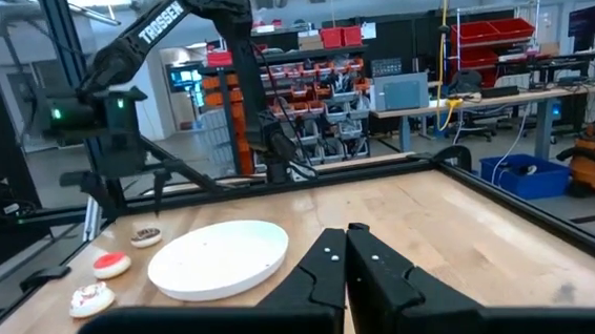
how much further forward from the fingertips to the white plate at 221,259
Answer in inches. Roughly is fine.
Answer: around 13 inches
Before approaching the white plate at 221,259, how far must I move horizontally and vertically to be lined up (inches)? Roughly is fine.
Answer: 5 inches left; 9 inches down
